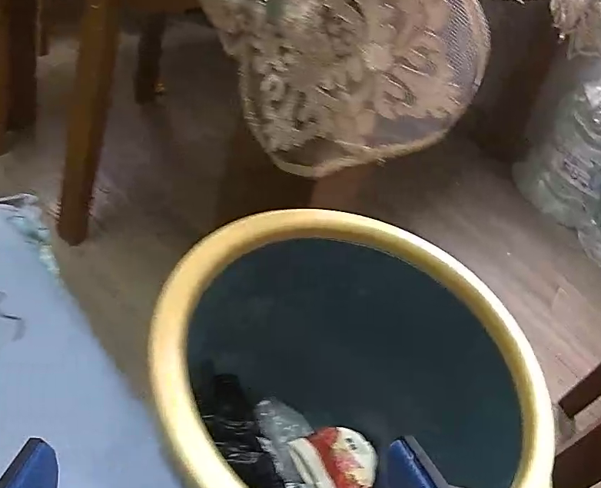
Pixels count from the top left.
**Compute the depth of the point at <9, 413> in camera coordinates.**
7.7 inches

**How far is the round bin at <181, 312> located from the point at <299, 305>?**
5.8 inches

